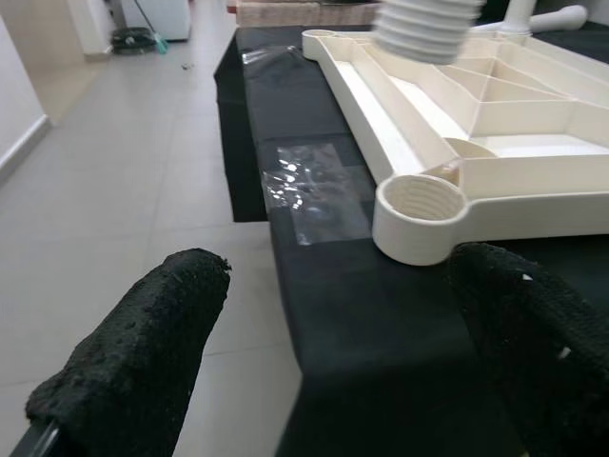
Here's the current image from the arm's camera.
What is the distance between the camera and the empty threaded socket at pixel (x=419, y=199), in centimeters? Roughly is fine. 26 cm
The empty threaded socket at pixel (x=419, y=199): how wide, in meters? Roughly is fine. 0.05 m
